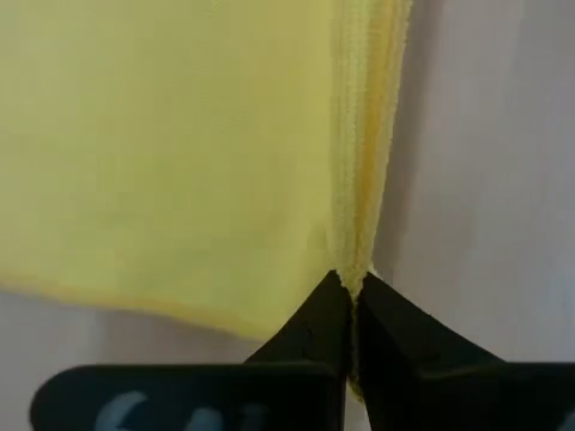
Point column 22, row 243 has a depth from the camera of 15 centimetres.
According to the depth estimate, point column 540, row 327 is 15 centimetres from the camera.
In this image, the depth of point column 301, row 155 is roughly 15 centimetres.
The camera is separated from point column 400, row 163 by 15 centimetres.
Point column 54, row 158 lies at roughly 15 centimetres from the camera.
